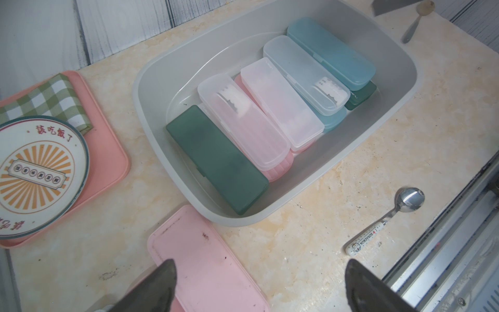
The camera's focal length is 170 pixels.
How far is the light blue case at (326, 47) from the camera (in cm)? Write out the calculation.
Physical size ≈ 21.3 cm
Edges: (295, 21), (368, 82)
Size in the image = √((368 − 295)² + (82 − 21)²) = 95 px
Distance from the camera = focal length × physical size / size in the image = 170 × 21.3 / 95 = 38.1 cm
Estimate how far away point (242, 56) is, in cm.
39.6
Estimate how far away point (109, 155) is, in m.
0.337
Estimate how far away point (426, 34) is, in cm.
46.8
